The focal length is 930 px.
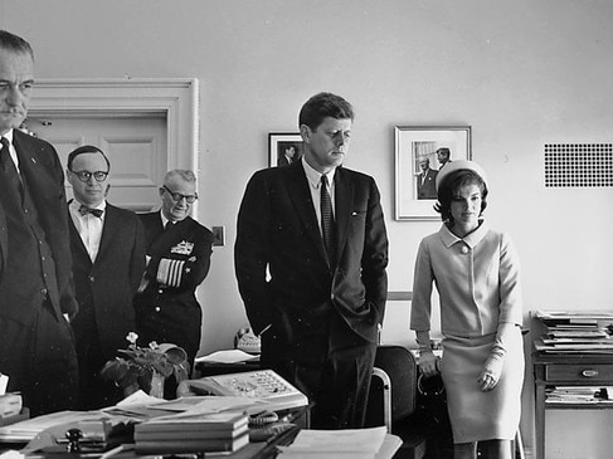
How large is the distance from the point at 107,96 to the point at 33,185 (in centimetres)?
175

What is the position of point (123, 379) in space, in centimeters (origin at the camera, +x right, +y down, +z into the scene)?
(-56, 46, 287)

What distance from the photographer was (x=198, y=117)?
15.3 feet

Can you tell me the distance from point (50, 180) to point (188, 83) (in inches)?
72.2

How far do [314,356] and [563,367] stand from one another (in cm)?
134

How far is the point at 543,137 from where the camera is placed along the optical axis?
183 inches

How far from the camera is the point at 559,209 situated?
464 cm

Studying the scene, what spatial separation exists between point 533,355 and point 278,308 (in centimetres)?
143

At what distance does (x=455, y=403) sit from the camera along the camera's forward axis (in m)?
3.42

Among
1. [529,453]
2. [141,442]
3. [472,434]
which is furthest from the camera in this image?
[529,453]

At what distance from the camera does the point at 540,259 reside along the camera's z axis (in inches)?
183

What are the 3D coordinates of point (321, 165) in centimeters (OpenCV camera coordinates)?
(6, -26, 375)

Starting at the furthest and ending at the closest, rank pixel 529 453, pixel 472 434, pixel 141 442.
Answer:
pixel 529 453, pixel 472 434, pixel 141 442

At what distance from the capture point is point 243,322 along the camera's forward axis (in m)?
4.68

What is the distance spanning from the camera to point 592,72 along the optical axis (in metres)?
4.65

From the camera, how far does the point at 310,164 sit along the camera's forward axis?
3767 millimetres

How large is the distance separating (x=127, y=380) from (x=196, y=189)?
6.24 ft

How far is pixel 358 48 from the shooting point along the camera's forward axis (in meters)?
4.69

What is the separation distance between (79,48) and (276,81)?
37.9 inches

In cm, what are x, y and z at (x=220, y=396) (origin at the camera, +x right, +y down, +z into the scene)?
(-22, 44, 245)

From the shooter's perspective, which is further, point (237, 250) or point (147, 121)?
point (147, 121)

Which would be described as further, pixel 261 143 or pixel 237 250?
pixel 261 143

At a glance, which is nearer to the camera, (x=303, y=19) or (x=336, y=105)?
(x=336, y=105)
